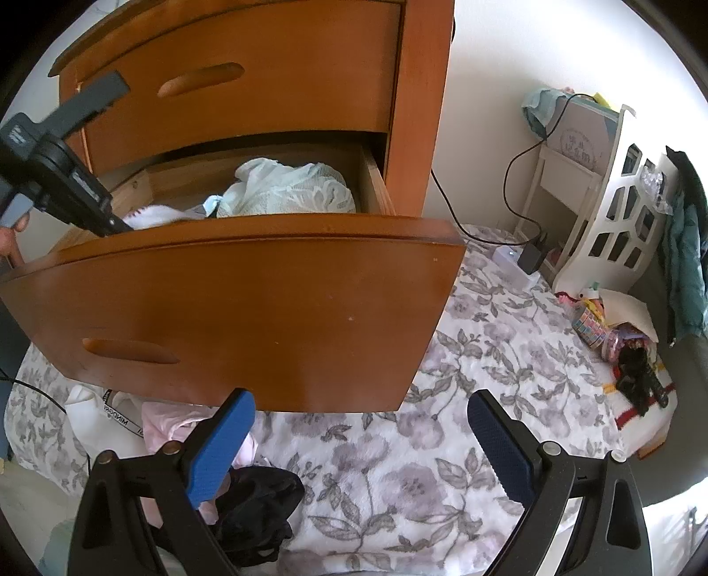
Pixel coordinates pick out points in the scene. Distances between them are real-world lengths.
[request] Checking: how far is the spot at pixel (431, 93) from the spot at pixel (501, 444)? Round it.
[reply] About 0.28 meters.
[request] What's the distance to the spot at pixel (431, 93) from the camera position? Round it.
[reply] About 0.19 meters.
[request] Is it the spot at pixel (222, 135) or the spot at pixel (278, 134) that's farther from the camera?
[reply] The spot at pixel (278, 134).
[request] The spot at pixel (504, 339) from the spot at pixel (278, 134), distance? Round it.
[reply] About 0.48 meters.
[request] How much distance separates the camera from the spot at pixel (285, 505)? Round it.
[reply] About 0.20 meters.
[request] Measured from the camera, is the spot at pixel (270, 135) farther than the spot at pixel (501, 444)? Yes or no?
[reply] Yes.
